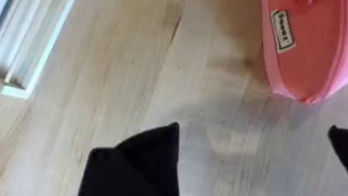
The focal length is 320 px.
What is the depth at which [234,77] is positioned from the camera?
1.071 feet

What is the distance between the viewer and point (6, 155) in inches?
14.90

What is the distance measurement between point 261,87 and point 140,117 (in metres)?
0.13

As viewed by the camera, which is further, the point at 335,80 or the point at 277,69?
the point at 277,69

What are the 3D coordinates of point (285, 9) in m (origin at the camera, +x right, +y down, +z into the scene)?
(0.092, -0.073, 0.269)

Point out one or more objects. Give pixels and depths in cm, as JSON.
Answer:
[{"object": "bag", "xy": [311, 27], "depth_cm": 24.8}]

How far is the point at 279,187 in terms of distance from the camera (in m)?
0.30

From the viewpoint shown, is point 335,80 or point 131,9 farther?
point 131,9

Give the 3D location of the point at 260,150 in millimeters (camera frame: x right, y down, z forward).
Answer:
(84, 50, 307)

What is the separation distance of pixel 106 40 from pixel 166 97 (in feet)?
0.33

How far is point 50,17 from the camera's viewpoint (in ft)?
1.26

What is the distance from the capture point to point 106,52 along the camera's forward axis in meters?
0.37

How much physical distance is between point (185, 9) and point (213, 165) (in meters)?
0.17

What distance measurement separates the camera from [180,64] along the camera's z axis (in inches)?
13.52

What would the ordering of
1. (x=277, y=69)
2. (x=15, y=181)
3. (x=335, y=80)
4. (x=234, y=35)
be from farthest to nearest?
(x=15, y=181)
(x=234, y=35)
(x=277, y=69)
(x=335, y=80)

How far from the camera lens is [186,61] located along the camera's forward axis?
1.123ft

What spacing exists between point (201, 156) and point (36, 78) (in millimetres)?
215

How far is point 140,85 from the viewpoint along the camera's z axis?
1.150 ft
